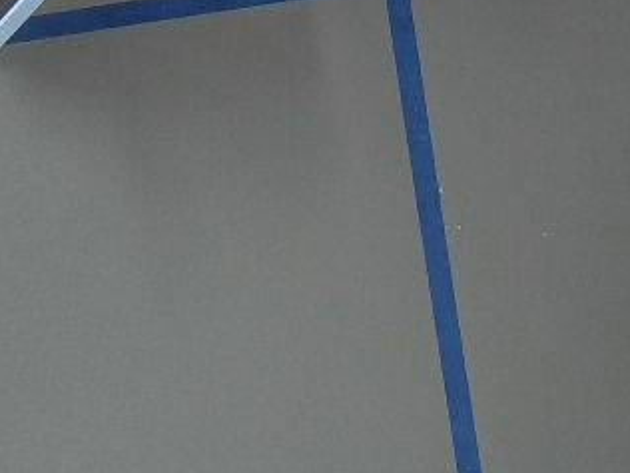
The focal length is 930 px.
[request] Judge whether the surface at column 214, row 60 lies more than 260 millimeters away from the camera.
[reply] yes
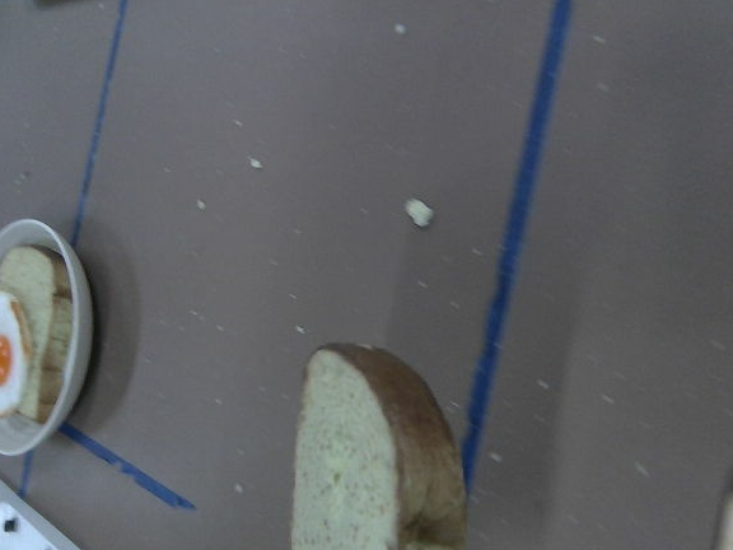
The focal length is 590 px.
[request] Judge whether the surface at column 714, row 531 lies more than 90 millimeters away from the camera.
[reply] yes
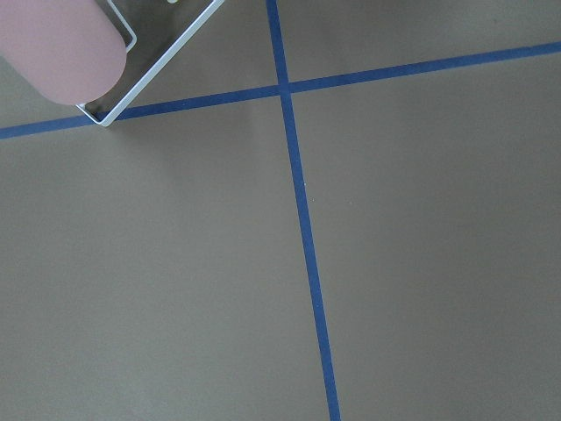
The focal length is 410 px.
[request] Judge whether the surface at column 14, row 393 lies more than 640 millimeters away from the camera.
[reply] no
